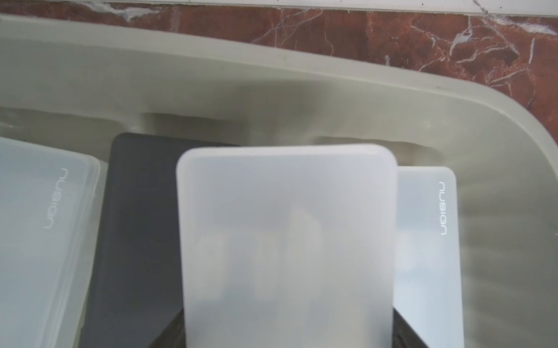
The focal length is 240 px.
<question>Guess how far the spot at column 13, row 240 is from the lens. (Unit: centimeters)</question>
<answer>Approximately 11.9 cm</answer>
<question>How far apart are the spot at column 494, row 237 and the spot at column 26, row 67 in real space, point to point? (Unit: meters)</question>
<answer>Approximately 0.244 m</answer>
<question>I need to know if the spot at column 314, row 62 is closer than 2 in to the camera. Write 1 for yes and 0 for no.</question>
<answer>0</answer>
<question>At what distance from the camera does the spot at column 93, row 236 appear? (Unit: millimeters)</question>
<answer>Approximately 127 mm</answer>
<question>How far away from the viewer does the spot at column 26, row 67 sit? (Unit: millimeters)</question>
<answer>Approximately 110 mm</answer>
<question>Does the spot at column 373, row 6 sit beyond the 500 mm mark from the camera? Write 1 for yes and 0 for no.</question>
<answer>0</answer>
